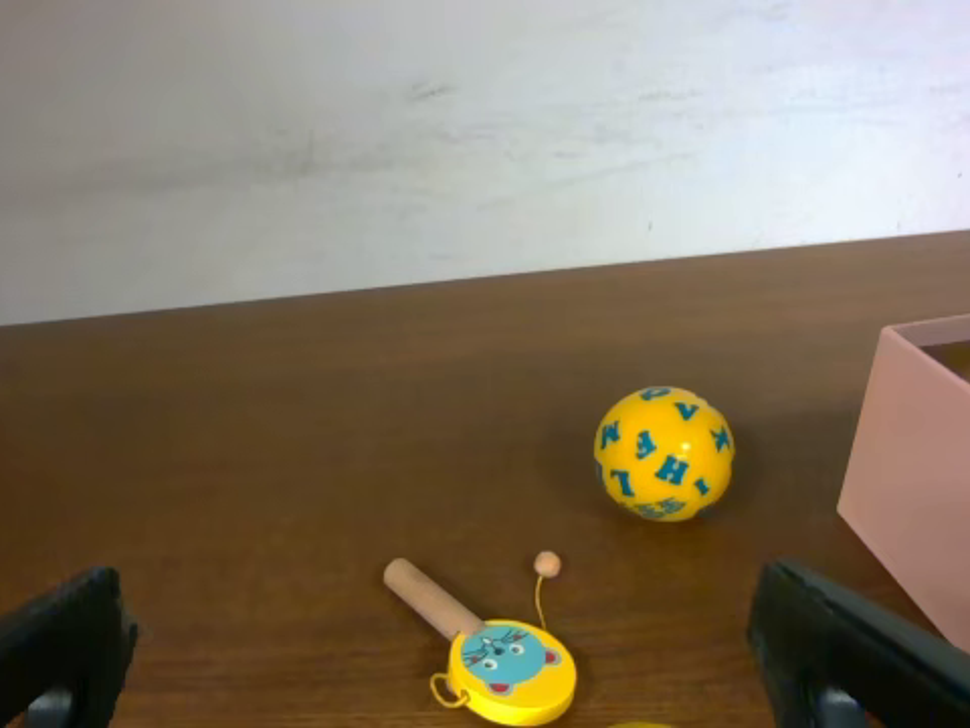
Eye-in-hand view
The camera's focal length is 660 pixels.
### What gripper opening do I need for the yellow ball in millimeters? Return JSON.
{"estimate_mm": 65}

